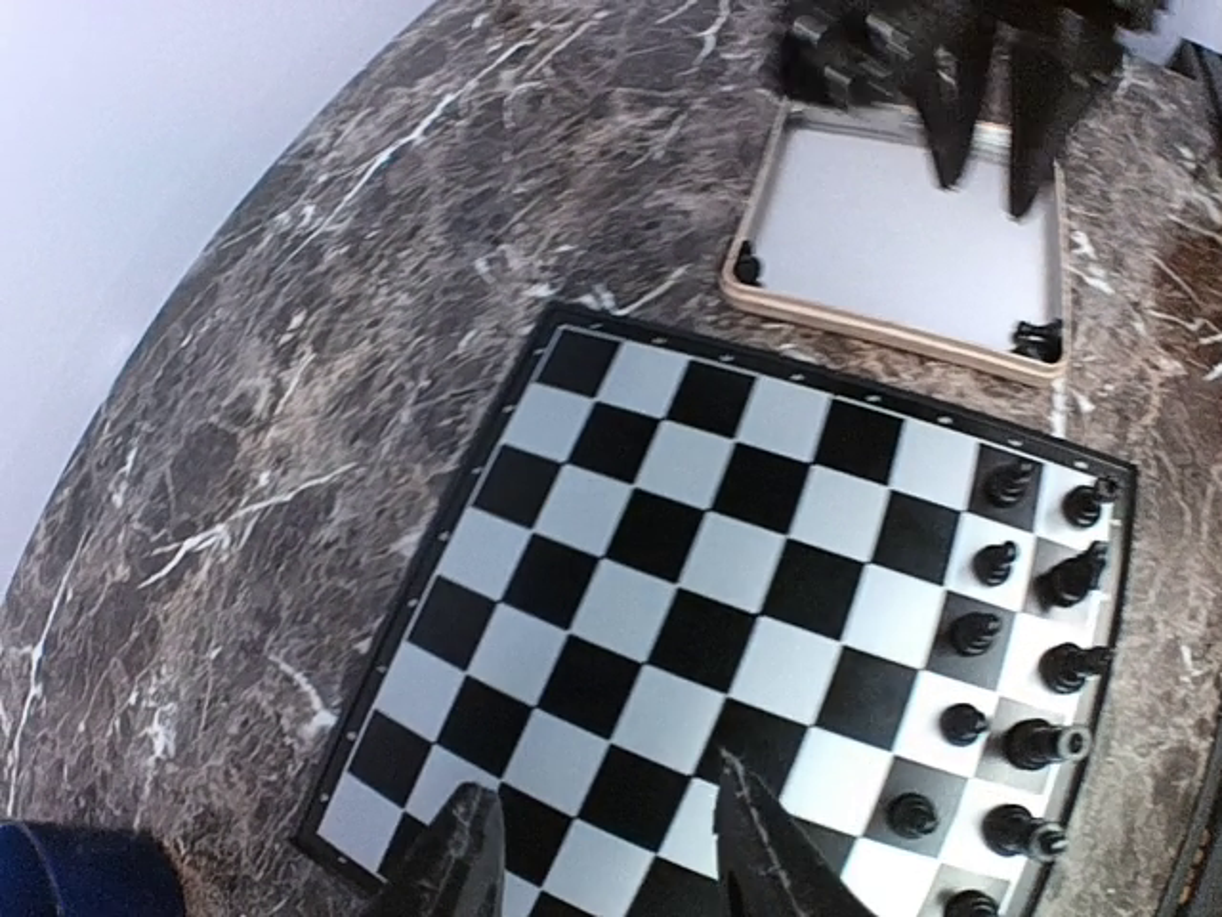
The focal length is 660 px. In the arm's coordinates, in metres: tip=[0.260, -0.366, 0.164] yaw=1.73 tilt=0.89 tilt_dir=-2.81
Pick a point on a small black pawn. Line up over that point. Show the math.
Small black pawn: pixel (1066, 663)
Spot straight below the gripper: (691, 780)
Error right in the picture ~ 0.138 m
Error up in the picture ~ 0.022 m
Picture right, in the arm's axes = (cos(yaw), sin(yaw)) = (cos(1.73), sin(1.73)) = (-0.159, 0.987)
Picture up, in the arm's axes = (-sin(yaw), cos(yaw)) = (-0.987, -0.159)
Move = error right * picture right + error up * picture up = 0.138 * (-0.159, 0.987) + 0.022 * (-0.987, -0.159) = (-0.044, 0.133) m
Target = tip + move = (0.260, -0.366) + (-0.044, 0.133) = (0.216, -0.233) m
Distance to move = sqrt((-0.044)**2 + 0.133**2) = 0.140 m
Already lined up (within 0.02 m)? 0.140 >= 0.02, so no
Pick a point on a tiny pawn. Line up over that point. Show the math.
Tiny pawn: pixel (974, 631)
Spot straight below the gripper: (691, 780)
Error right in the picture ~ 0.105 m
Error up in the picture ~ 0.041 m
Picture right, in the arm's axes = (cos(yaw), sin(yaw)) = (cos(1.73), sin(1.73)) = (-0.159, 0.987)
Picture up, in the arm's axes = (-sin(yaw), cos(yaw)) = (-0.987, -0.159)
Move = error right * picture right + error up * picture up = 0.105 * (-0.159, 0.987) + 0.041 * (-0.987, -0.159) = (-0.057, 0.097) m
Target = tip + move = (0.260, -0.366) + (-0.057, 0.097) = (0.203, -0.269) m
Distance to move = sqrt((-0.057)**2 + 0.097**2) = 0.113 m
Already lined up (within 0.02 m)? 0.113 >= 0.02, so no
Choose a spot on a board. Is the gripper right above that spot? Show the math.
Board: pixel (701, 545)
Spot straight below the gripper: (691, 780)
Error right in the picture ~ 0.008 m
Error up in the picture ~ 0.087 m
Picture right, in the arm's axes = (cos(yaw), sin(yaw)) = (cos(1.73), sin(1.73)) = (-0.159, 0.987)
Picture up, in the arm's axes = (-sin(yaw), cos(yaw)) = (-0.987, -0.159)
Move = error right * picture right + error up * picture up = 0.008 * (-0.159, 0.987) + 0.087 * (-0.987, -0.159) = (-0.087, -0.006) m
Target = tip + move = (0.260, -0.366) + (-0.087, -0.006) = (0.173, -0.372) m
Distance to move = sqrt((-0.087)**2 + (-0.006)**2) = 0.087 m
Lined up (within 0.02 m)? 0.087 >= 0.02, so no
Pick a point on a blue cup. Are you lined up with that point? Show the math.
Blue cup: pixel (96, 877)
Spot straight below the gripper: (691, 780)
Error right in the picture ~ -0.265 m
Error up in the picture ~ -0.077 m
Picture right, in the arm's axes = (cos(yaw), sin(yaw)) = (cos(1.73), sin(1.73)) = (-0.159, 0.987)
Picture up, in the arm's axes = (-sin(yaw), cos(yaw)) = (-0.987, -0.159)
Move = error right * picture right + error up * picture up = -0.265 * (-0.159, 0.987) + (-0.077) * (-0.987, -0.159) = (0.118, -0.249) m
Target = tip + move = (0.260, -0.366) + (0.118, -0.249) = (0.378, -0.615) m
Distance to move = sqrt(0.118**2 + (-0.249)**2) = 0.276 m
Lined up (within 0.02 m)? 0.276 >= 0.02, so no
